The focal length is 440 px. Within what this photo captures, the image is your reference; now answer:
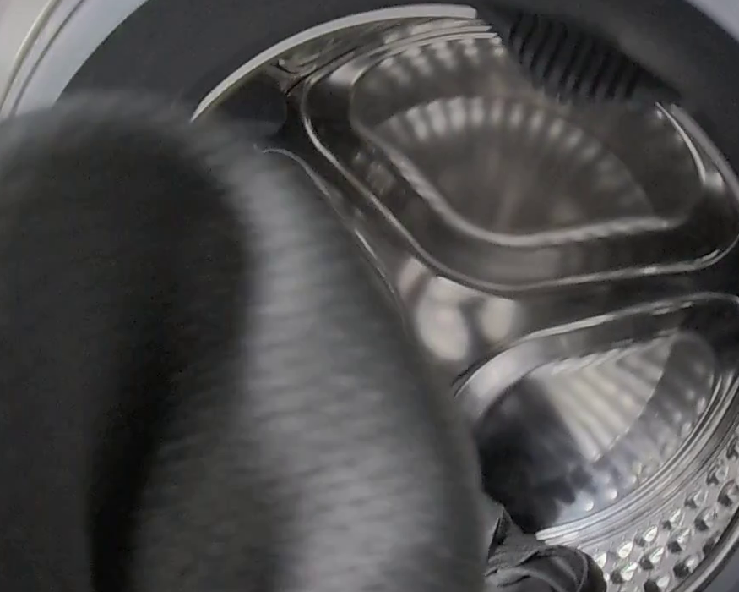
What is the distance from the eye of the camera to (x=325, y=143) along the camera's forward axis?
0.39 m

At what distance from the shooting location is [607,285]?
12.88 inches

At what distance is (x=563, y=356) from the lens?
0.34 meters

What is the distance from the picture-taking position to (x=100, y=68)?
0.339ft

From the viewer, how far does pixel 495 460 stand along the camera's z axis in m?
0.39

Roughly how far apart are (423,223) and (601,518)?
32.3 cm

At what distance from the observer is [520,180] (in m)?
0.35

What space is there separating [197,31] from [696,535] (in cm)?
42.2

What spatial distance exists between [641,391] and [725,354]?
7.9 cm

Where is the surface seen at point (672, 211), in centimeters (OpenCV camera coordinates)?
(24.2, -7.6, 31.9)

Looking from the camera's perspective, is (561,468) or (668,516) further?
(561,468)

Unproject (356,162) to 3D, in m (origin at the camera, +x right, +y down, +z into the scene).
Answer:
(-0.010, -0.117, 0.386)

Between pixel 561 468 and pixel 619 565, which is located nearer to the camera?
pixel 619 565

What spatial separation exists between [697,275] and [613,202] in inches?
3.48

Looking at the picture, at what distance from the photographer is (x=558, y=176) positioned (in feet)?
1.11

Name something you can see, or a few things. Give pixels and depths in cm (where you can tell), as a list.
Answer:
- drum [605, 405]: 35.4 cm
- cloth [30, 489]

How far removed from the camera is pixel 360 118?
38.9 centimetres
